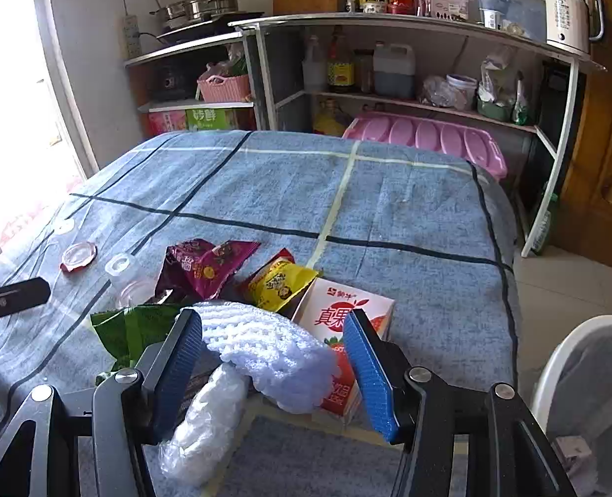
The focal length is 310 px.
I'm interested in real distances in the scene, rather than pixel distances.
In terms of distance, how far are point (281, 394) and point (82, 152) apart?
1.476m

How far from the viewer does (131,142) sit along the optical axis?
4.023 ft

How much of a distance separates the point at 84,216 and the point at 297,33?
1166 mm

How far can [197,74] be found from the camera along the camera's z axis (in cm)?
110.5

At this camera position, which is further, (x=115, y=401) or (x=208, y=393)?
(x=208, y=393)

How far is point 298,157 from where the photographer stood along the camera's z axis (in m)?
0.377

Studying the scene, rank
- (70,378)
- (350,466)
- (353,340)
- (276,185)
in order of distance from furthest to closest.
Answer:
(276,185) > (70,378) > (350,466) > (353,340)

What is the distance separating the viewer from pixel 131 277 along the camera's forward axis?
0.756 ft

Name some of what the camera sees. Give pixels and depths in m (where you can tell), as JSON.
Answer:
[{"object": "green wrapper", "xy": [129, 329], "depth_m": 0.154}, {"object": "purple snack wrapper", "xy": [206, 267], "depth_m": 0.185}, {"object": "white foam net", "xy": [267, 348]}, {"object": "red-and-white drink carton", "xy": [347, 304]}, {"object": "kettle", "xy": [569, 15]}, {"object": "yellow snack wrapper", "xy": [280, 282], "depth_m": 0.188}]

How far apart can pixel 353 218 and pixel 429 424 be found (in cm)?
23.2

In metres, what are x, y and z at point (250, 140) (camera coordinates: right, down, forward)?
(-0.080, -0.161, 0.431)

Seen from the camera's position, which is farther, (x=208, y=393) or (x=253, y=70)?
(x=253, y=70)

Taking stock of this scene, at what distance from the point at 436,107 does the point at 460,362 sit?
1.071 meters

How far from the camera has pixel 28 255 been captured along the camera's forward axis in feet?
0.857

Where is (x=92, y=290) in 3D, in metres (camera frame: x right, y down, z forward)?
(-0.191, 0.040, 0.225)

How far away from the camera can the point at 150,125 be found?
4.151 feet

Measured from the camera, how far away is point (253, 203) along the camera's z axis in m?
0.309

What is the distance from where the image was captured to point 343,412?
0.396 ft
